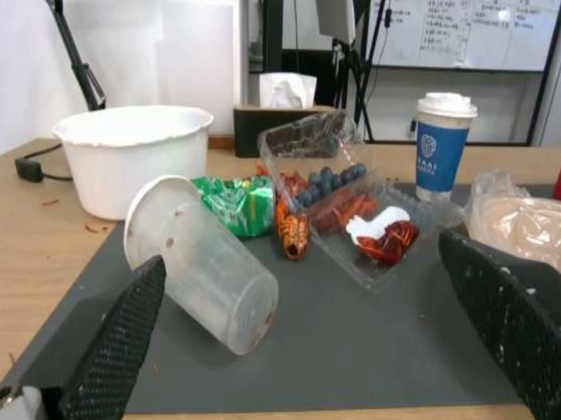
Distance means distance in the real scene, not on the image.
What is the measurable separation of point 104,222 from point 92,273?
114 millimetres

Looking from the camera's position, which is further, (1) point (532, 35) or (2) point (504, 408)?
(1) point (532, 35)

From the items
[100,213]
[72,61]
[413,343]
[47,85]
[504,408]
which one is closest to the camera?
[504,408]

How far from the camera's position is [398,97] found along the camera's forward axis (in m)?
2.74

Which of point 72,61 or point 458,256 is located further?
point 72,61

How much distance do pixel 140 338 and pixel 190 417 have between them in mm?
153

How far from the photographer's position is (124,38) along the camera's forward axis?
0.74 meters

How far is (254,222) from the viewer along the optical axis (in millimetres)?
421

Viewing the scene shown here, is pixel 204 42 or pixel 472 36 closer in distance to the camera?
pixel 204 42

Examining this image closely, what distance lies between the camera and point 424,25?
2.42m

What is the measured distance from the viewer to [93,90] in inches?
24.73

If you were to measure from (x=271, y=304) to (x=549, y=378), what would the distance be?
22.3cm

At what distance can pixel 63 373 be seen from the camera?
6.8cm

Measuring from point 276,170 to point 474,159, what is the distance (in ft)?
1.89

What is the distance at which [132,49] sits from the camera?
744 mm

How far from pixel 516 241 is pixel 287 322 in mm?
256

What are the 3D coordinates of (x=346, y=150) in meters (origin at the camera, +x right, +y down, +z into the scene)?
(0.107, -0.072, 0.542)

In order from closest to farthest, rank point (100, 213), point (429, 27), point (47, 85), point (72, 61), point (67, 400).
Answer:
1. point (67, 400)
2. point (100, 213)
3. point (72, 61)
4. point (47, 85)
5. point (429, 27)

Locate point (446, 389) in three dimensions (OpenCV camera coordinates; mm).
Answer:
(129, 105, 255)

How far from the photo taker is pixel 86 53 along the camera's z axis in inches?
29.04

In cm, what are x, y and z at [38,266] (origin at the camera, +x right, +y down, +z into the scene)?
(-28.0, 4.9, 36.8)

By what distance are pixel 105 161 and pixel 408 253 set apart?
390mm

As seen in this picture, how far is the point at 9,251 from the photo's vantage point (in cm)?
38.9
